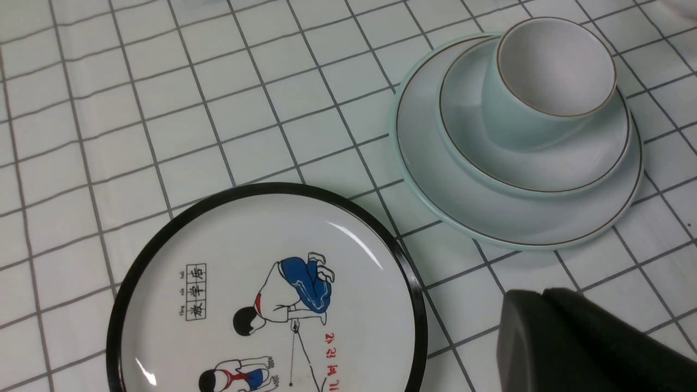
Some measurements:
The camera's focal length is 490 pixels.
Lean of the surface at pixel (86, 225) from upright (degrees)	90
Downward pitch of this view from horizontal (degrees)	65
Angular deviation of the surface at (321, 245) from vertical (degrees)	80
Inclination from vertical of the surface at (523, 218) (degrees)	88
